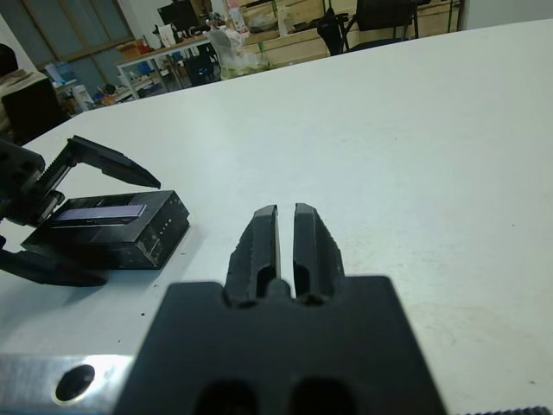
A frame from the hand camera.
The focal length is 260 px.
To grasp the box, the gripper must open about 60mm.
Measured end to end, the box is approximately 119mm.
